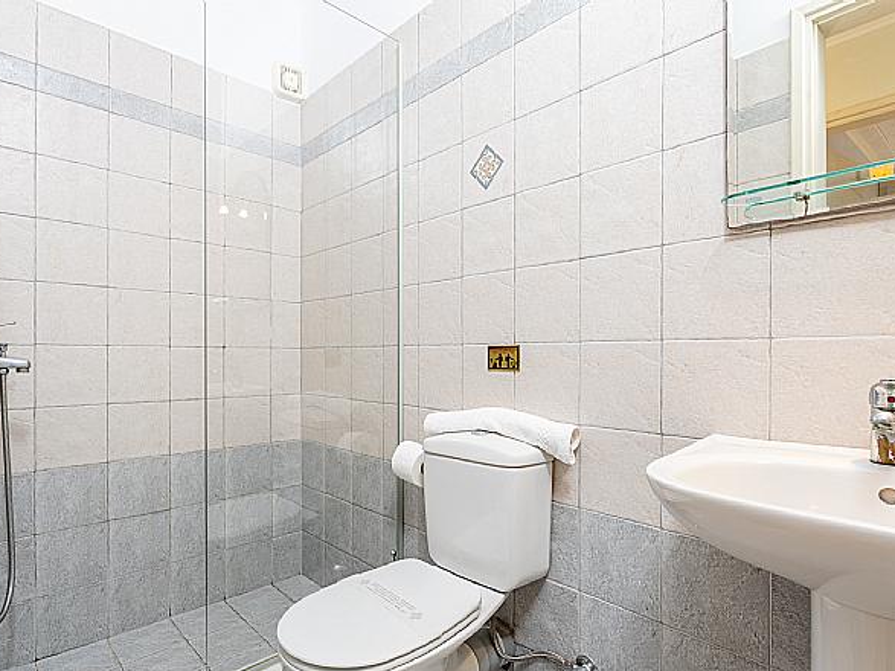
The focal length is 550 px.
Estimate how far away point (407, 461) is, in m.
1.727
